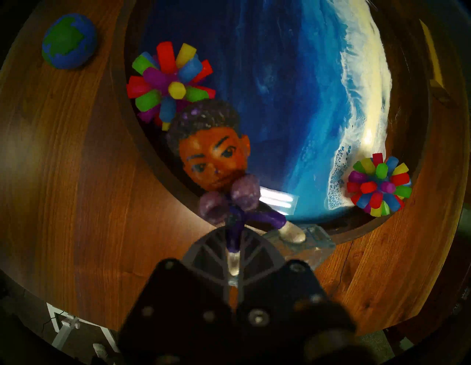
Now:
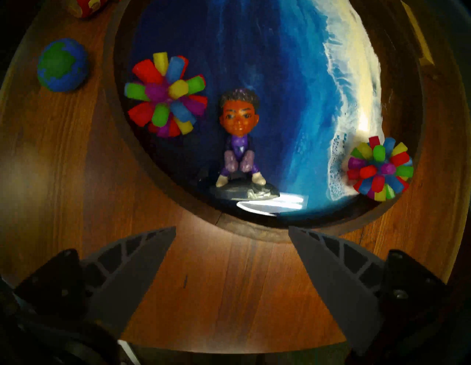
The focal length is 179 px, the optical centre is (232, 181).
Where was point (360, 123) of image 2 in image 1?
[365, 137]
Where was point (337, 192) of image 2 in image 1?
[334, 202]
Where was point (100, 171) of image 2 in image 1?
[98, 156]
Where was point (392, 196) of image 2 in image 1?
[387, 213]
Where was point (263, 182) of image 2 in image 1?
moved
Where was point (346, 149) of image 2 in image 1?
[348, 161]
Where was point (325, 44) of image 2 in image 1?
[342, 53]
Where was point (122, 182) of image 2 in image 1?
[120, 169]
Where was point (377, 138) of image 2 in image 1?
[381, 155]
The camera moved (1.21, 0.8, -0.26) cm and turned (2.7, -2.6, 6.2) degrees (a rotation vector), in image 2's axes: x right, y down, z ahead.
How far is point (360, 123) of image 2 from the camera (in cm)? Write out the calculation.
Match in image 1: (365, 137)
Lens distortion: too large to triangulate
Estimated depth ≈ 21.6 cm
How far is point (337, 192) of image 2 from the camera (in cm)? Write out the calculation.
Match in image 1: (334, 202)
Lens distortion: small
Corrected for the turn = (334, 202) rotated by (-2.7, 2.6, -6.2) degrees = (348, 199)
Parallax in x = 348 - 337 = 11 px
Pixels from centre = 348 - 232 = 116 px
Depth = (focal length × move right - pixels from centre × move ahead) / parallax = (179 × 1.21 - 116 × (-0.26)) / 11 = (216.59 - (-30.16)) / 11 = 246.75 / 11 = 22.4 cm
